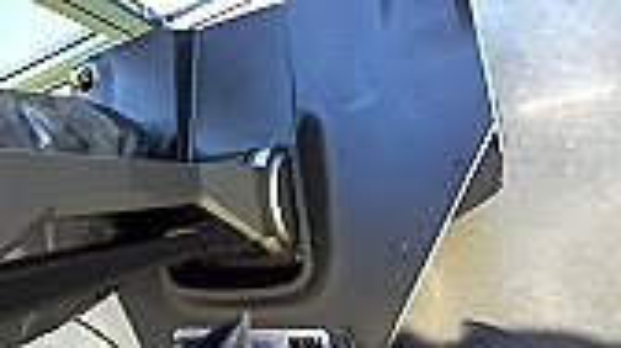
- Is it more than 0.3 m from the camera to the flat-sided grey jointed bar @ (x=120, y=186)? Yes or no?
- no
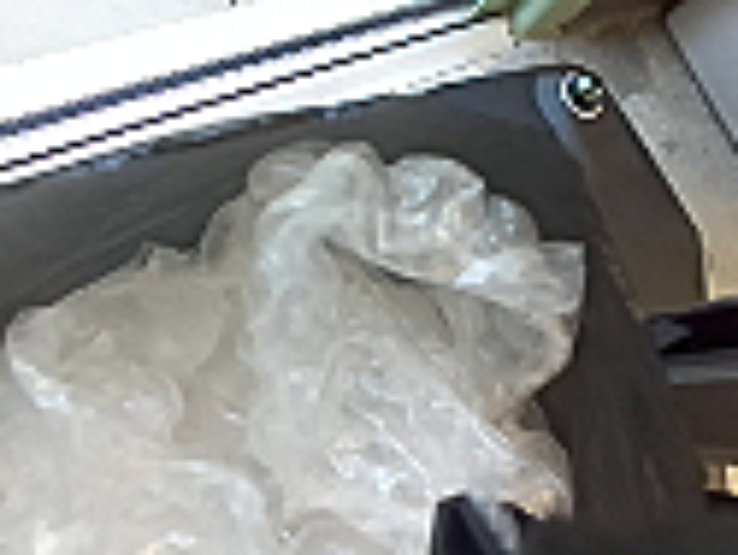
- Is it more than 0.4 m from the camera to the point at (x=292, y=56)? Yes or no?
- yes
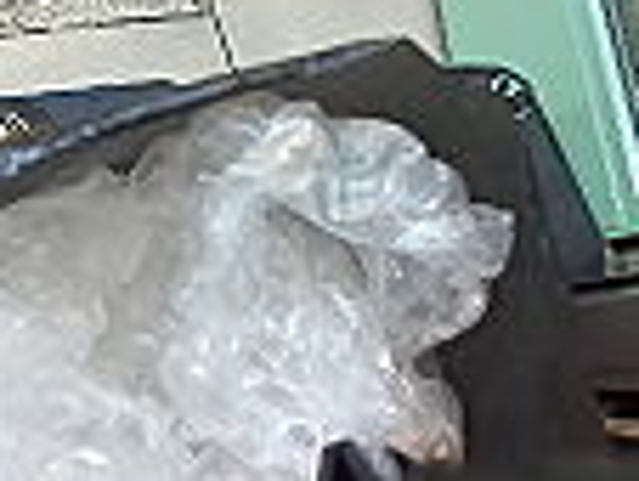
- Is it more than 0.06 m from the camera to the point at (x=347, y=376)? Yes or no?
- yes
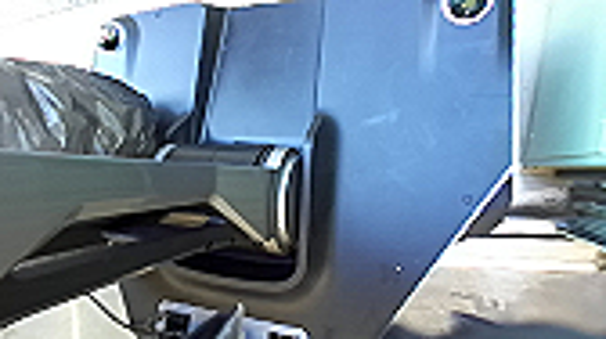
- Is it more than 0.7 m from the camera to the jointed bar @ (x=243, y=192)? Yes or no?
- no
